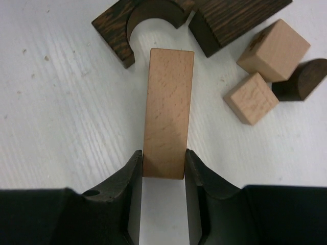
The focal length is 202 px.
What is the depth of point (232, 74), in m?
0.160
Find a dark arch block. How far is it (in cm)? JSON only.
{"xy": [122, 31], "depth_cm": 12.7}
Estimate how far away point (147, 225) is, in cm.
16.4
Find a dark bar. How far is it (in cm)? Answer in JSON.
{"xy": [239, 17], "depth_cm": 12.9}
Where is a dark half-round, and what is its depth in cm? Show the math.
Position in the image: (304, 79)
Edge pixels: (295, 69), (311, 91)
Span in the image = √((311 - 295)² + (91 - 69)²) = 27 px
Real span ≈ 1.9 cm
Distance from the camera = focal length × real span / span in the image = 202 × 1.9 / 27 = 14.2 cm
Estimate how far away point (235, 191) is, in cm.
7.1
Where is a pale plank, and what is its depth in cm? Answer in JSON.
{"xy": [168, 110], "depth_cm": 13.0}
